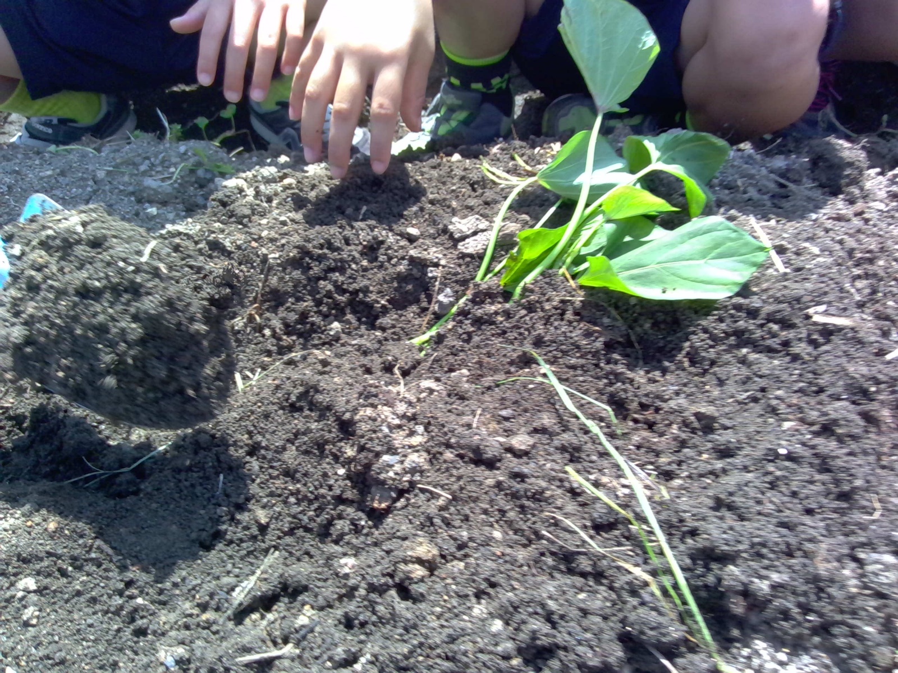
Operator: How far does the sneaker seen at (585, 119) lie from the point of view of this shot?
[a] 0.317 metres
[b] 0.636 metres
Robot: [b]
Operator: Quick one: depth of the green leaf seen at (683, 264)?
[a] 0.788 metres
[b] 0.447 metres
Robot: [b]
Operator: camera to the plant stem seen at (642, 502) distance pls
[a] 0.687 metres
[b] 2.103 metres
[c] 1.202 metres
[d] 0.393 metres
Robot: [d]
